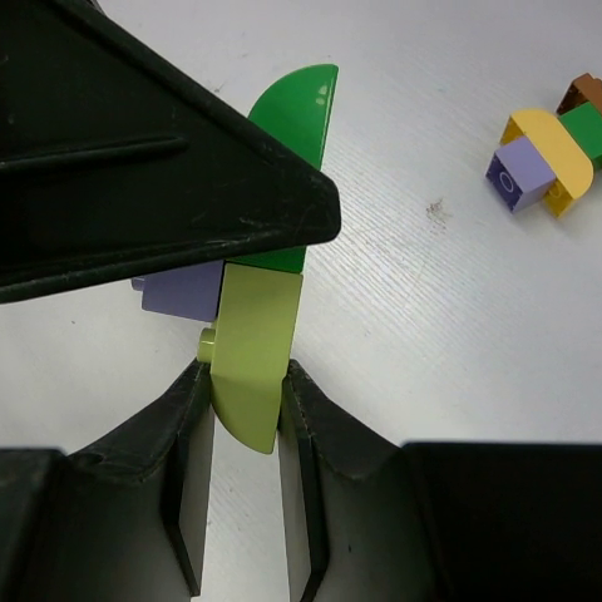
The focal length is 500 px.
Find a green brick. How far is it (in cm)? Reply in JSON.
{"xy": [591, 131], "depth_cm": 27.1}
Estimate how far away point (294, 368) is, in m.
0.132
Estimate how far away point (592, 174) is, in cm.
29.5
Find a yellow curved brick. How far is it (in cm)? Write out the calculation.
Position in the image: (538, 124)
Edges: (517, 111), (579, 198)
Size in pixels = √((579 - 517)² + (198 - 111)²) = 107 px
Real size ≈ 6.2 cm
Depth = focal length · real size / size in pixels = 500 · 6.2 / 107 = 29.0 cm
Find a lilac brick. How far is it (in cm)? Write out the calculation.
Position in the image: (521, 176)
Edges: (497, 189), (542, 157)
Size in pixels = √((542 - 497)² + (189 - 157)²) = 55 px
Real size ≈ 3.1 cm
Depth = focal length · real size / size in pixels = 500 · 3.1 / 55 = 28.2 cm
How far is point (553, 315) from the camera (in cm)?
28.4
